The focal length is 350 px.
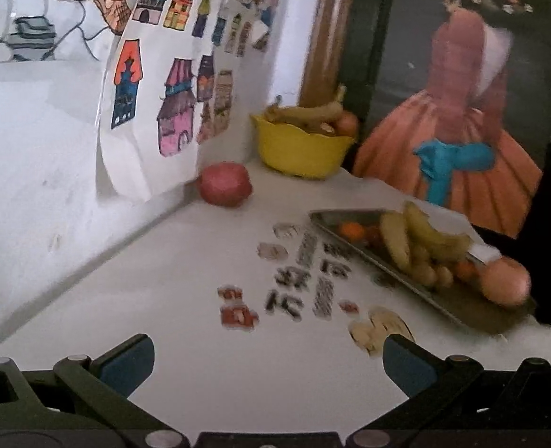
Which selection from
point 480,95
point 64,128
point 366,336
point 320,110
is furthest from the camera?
point 480,95

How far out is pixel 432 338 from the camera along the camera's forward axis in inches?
11.65

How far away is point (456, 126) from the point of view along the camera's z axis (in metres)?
0.93

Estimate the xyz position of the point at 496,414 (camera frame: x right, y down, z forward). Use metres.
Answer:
(0.049, 0.040, 0.059)

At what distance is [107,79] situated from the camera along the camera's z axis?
0.26m

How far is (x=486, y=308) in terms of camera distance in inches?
13.95

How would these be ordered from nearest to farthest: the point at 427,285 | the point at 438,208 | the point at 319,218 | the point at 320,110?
the point at 427,285, the point at 319,218, the point at 320,110, the point at 438,208

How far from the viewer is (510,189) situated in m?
0.94

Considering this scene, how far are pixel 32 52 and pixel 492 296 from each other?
494mm

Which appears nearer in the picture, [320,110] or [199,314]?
[199,314]

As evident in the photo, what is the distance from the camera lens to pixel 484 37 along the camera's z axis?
2.655 ft

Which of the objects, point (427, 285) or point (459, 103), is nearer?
point (427, 285)

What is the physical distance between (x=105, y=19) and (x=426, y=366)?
0.30m

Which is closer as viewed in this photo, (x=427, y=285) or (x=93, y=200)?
(x=93, y=200)

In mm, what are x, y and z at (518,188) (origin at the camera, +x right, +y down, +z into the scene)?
(769, -127, 935)

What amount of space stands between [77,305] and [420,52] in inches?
40.22

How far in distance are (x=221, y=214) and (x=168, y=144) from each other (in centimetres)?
12.1

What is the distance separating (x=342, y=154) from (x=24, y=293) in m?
0.59

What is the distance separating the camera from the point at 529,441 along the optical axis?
4.5cm

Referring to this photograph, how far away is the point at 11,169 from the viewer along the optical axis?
18.3 cm

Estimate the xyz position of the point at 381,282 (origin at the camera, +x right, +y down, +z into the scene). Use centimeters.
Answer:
(11.8, 6.4, 37.9)

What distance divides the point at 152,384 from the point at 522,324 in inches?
15.77

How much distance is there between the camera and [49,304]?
242 mm
